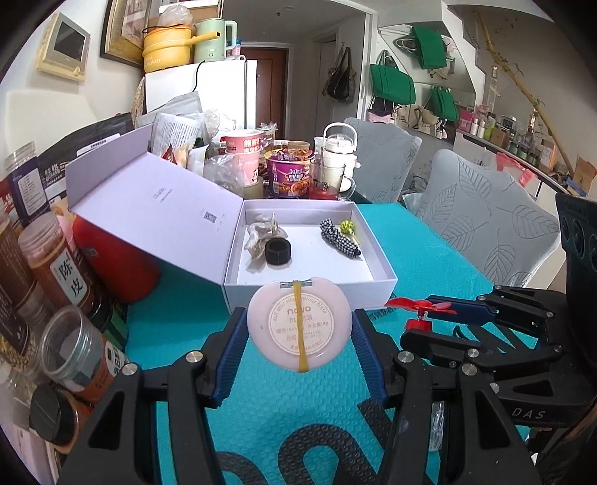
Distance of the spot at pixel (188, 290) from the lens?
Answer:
The spot at pixel (188, 290) sits about 31.5 cm away.
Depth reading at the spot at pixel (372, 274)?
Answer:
I'd estimate 35.3 cm.
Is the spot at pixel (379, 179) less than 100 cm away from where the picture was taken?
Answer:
yep
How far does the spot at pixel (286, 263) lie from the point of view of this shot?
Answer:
I'd estimate 37.3 cm.
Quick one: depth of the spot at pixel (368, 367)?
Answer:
It's about 8.3 cm away.
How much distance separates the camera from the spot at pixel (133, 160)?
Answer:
The camera is 29.1 cm from the spot at pixel (133, 160).
